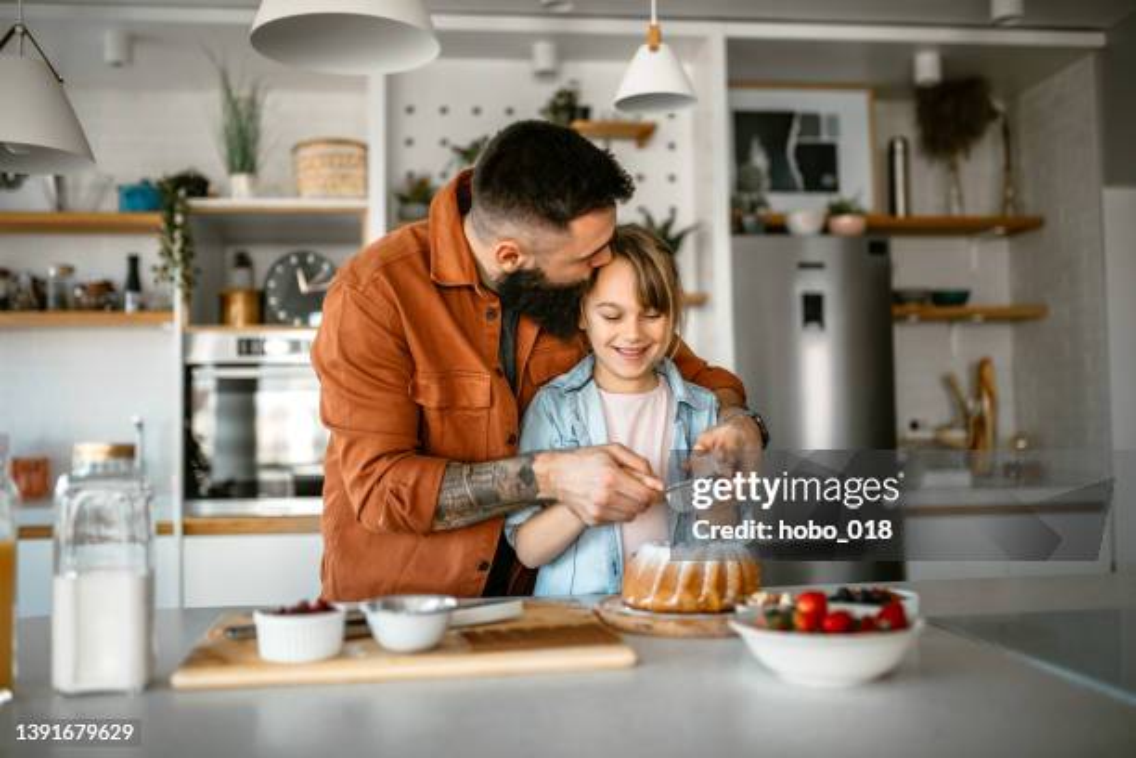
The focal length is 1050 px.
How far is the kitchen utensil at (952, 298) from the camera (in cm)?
502.0
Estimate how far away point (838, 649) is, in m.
1.201
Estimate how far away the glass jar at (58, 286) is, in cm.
445.3
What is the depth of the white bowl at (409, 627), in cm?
130.6
